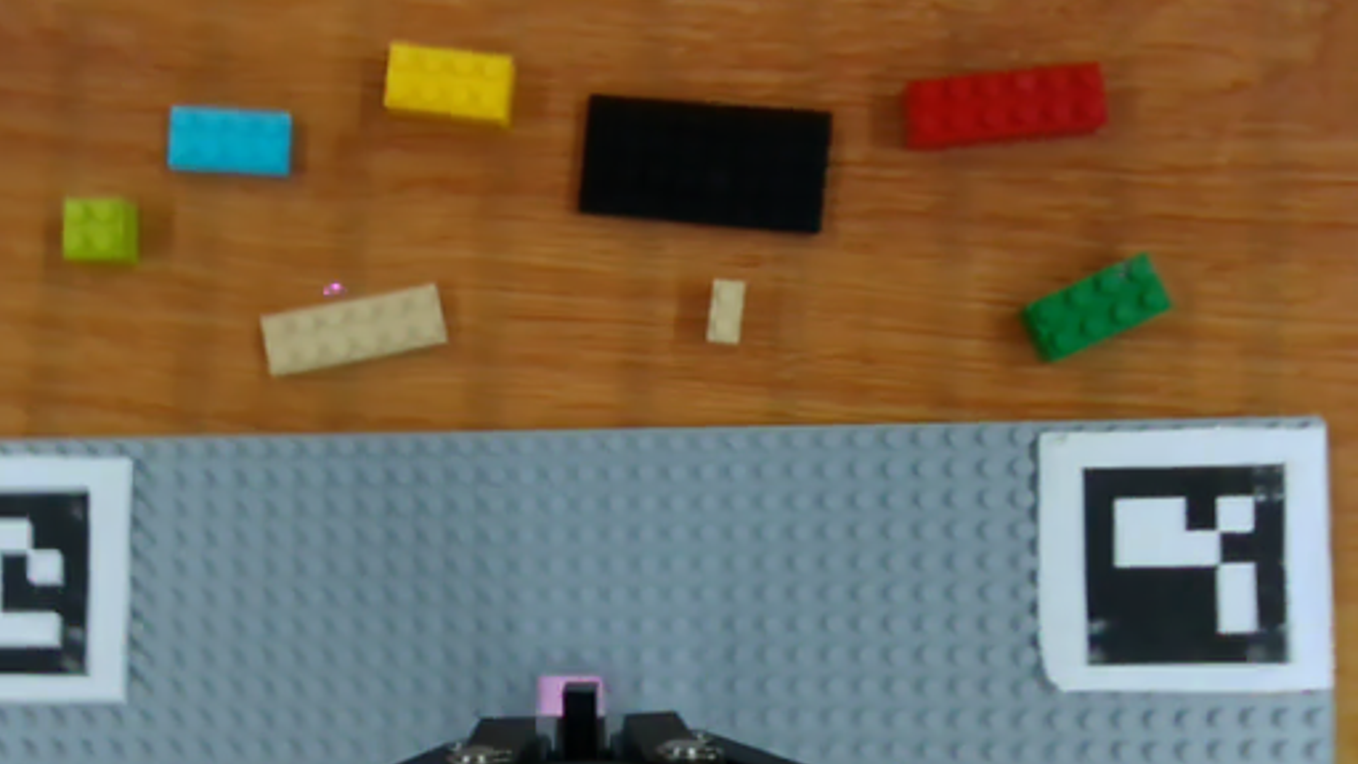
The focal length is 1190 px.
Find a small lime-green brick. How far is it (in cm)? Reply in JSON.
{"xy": [96, 216], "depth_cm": 32.0}
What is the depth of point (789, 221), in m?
0.314
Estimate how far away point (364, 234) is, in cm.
32.6
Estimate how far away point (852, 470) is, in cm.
31.3
